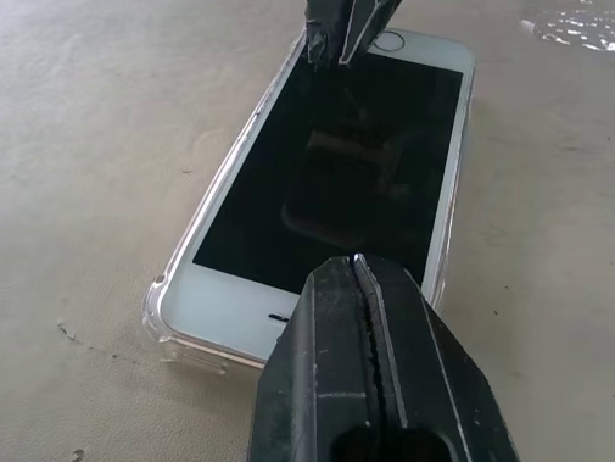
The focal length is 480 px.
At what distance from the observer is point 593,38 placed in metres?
0.20

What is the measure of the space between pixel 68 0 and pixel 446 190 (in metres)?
0.16

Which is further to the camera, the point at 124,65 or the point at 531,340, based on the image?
the point at 124,65

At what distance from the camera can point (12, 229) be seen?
11.9cm

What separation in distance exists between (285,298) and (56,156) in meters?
0.08

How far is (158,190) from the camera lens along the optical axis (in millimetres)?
130

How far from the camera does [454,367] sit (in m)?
0.06

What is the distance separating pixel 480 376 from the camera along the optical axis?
0.06 metres

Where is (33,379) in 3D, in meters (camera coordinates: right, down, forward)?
(-0.057, 0.031, 0.098)

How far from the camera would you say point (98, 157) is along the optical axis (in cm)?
13.6

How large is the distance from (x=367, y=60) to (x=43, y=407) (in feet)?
0.44

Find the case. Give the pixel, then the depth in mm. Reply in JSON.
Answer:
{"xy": [175, 338], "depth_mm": 102}

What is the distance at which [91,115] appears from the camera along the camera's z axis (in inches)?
5.74

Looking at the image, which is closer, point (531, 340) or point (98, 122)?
point (531, 340)

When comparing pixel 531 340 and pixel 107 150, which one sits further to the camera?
pixel 107 150

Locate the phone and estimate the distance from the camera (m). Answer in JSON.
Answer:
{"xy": [333, 182], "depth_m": 0.128}

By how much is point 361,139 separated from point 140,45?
0.09 meters

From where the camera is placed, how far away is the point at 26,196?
0.412 feet

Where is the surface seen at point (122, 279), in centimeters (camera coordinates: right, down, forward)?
(-4.4, 1.2, 11.3)
